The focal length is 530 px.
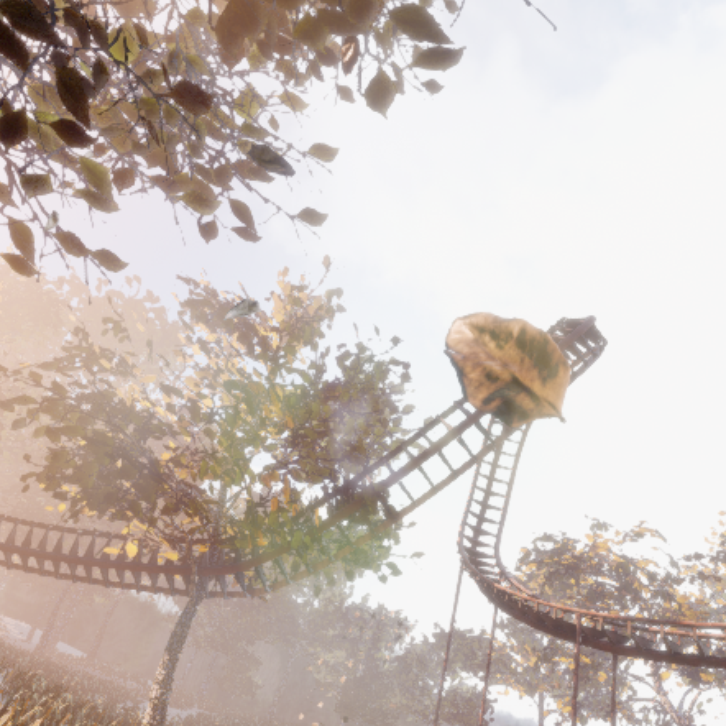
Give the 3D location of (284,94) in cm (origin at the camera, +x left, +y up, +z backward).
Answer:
(109, 385, -838)

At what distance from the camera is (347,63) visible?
5931mm

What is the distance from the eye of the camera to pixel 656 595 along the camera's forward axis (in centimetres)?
4291

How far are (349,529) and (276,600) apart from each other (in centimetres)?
4980

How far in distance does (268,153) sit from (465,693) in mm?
87122

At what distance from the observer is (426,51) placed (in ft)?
14.3

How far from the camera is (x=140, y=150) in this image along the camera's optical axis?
5946 millimetres

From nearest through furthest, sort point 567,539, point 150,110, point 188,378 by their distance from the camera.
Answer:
point 150,110
point 188,378
point 567,539

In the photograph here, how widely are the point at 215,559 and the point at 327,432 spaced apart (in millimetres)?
7548

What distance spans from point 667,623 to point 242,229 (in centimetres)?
1618

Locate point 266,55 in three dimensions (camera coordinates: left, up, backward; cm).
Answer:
(78, 254, -487)

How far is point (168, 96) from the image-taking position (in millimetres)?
5330

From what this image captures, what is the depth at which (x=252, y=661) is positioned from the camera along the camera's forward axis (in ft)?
230

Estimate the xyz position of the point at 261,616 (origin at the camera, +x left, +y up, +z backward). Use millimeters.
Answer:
(13435, -34481, -68236)

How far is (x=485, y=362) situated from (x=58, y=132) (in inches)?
219

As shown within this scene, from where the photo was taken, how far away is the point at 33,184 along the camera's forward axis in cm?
572

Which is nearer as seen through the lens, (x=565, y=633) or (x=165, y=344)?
(x=565, y=633)

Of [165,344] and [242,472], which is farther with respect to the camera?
[165,344]

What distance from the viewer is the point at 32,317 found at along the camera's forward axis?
48.0 meters

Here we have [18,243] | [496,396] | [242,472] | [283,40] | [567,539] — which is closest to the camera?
[496,396]

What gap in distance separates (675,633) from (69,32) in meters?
21.1

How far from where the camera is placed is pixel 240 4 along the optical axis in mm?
4615
